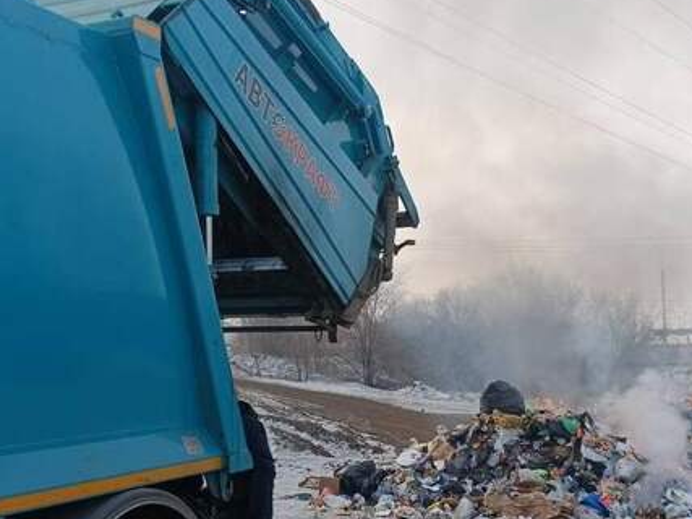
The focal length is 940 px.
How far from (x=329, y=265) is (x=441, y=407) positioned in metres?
25.7

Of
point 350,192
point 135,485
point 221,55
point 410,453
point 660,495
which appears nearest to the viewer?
point 135,485

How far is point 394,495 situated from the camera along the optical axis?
10622 millimetres

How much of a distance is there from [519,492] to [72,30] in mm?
7601

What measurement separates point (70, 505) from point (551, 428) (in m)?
8.91

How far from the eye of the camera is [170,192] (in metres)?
3.62

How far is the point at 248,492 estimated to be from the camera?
172 inches

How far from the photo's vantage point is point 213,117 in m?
4.09

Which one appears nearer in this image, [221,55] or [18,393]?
[18,393]

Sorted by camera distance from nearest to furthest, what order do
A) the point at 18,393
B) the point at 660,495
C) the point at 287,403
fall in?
the point at 18,393, the point at 660,495, the point at 287,403

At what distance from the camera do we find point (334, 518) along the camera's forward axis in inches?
375

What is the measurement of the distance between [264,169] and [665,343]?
38.0 m

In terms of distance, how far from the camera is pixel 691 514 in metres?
9.66

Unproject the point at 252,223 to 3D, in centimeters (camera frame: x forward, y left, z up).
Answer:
(473, 47, 18)

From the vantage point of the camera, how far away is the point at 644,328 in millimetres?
37973

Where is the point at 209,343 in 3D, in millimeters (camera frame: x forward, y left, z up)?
(3680, 536, -328)

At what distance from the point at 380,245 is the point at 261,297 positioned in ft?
2.96

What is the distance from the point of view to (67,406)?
2.93m

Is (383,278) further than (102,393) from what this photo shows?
Yes

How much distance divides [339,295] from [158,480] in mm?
2132

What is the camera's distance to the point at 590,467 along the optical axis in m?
10.7

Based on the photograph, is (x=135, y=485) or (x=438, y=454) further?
(x=438, y=454)

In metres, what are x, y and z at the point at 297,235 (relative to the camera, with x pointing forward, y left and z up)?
(4.77, 0.25, 0.12)
